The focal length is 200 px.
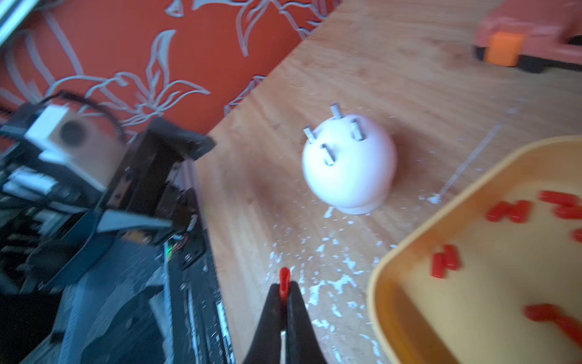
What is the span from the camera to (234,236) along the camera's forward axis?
403 mm

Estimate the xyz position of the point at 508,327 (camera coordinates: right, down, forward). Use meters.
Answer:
(0.205, 0.129, 0.187)

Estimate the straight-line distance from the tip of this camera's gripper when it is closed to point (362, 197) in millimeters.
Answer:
175

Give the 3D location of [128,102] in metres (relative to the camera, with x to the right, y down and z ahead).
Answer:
(-0.440, -0.196, 0.572)

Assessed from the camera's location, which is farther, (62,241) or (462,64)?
(62,241)

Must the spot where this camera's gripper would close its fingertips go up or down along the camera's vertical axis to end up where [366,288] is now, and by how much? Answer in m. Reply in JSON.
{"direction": "down", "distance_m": 0.079}

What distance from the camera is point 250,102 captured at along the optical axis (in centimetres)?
62.2

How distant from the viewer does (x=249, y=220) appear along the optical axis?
40.4cm

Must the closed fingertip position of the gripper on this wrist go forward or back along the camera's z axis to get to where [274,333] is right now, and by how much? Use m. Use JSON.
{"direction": "back", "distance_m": 0.030}

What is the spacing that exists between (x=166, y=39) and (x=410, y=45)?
0.59 m

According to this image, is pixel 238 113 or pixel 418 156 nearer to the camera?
pixel 418 156

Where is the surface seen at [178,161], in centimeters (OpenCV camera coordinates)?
(-13.9, -1.9, 26.8)

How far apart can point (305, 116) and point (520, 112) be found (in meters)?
0.33

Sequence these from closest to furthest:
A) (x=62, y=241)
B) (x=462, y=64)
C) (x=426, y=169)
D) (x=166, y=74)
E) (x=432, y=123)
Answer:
(x=426, y=169) → (x=432, y=123) → (x=462, y=64) → (x=166, y=74) → (x=62, y=241)

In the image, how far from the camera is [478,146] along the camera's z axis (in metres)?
0.27

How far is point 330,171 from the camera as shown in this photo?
23.4cm

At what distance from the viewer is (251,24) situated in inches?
23.68

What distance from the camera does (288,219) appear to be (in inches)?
14.16

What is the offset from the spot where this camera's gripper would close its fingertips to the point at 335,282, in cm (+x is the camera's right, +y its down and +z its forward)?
(6.8, 8.2, 18.1)

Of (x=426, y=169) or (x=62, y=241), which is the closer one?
(x=426, y=169)

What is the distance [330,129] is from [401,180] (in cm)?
13.9

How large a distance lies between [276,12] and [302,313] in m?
0.74

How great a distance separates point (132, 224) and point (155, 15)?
1.762 feet

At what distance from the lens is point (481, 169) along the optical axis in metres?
0.25

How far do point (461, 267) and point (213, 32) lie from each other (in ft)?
2.31

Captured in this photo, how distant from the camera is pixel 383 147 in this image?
233 mm

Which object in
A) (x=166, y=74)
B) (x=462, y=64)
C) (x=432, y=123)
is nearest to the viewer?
(x=432, y=123)
